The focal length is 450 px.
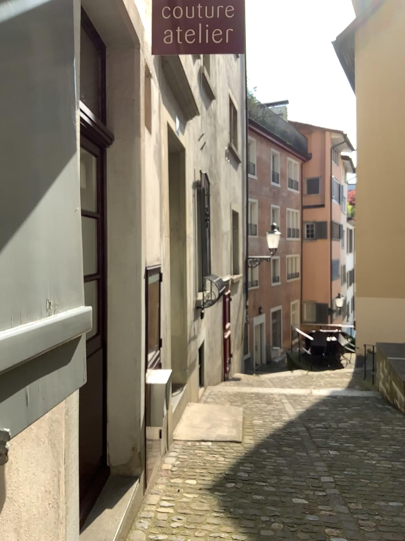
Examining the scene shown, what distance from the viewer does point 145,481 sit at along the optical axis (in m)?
3.07

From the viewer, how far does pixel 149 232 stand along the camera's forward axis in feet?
10.3

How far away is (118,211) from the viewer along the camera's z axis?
282cm

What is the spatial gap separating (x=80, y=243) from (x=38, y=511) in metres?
0.79

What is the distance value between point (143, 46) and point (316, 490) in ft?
10.5

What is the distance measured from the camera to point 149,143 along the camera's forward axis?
125 inches

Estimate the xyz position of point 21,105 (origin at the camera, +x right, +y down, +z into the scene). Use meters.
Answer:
(-0.41, -0.37, 1.02)

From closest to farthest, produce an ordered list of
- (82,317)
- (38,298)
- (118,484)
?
(38,298) < (82,317) < (118,484)

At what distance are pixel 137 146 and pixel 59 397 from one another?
2069mm

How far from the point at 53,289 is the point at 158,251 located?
216 centimetres

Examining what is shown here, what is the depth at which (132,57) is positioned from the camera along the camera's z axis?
2.82 metres

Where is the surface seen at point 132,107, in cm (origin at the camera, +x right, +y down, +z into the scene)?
(-44, -102, 286)

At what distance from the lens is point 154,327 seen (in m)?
3.59

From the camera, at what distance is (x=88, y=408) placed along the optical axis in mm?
2742

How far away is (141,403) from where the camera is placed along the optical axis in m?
2.97

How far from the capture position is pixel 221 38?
2.19m

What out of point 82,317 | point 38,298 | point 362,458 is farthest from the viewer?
point 362,458

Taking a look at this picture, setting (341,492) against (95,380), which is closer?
(95,380)

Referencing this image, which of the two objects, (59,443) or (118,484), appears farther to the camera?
(118,484)

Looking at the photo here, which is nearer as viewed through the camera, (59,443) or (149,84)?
(59,443)

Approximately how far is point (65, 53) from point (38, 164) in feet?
1.29

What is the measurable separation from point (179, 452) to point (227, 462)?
465 millimetres

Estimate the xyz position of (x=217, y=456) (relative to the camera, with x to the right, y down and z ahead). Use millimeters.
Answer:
(116, 1555, 3754)
